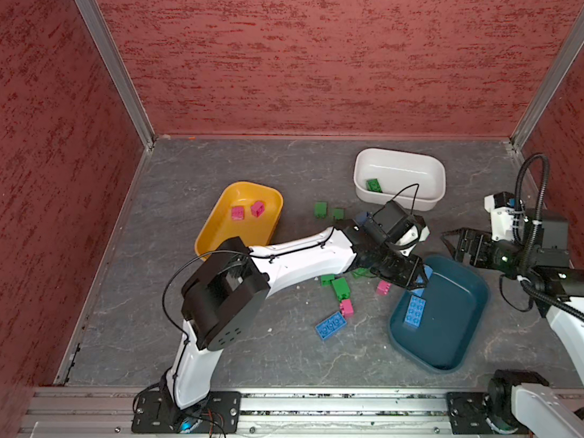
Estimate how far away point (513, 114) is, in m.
1.222
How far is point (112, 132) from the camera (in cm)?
108.6
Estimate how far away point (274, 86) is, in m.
1.130
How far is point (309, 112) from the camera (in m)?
1.204
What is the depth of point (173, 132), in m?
1.284
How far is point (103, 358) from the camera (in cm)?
81.8
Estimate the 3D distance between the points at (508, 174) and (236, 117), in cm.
85.6
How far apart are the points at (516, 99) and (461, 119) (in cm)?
16.5
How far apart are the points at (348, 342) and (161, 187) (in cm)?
67.3
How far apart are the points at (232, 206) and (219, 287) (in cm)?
54.3
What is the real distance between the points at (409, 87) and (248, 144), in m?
0.525
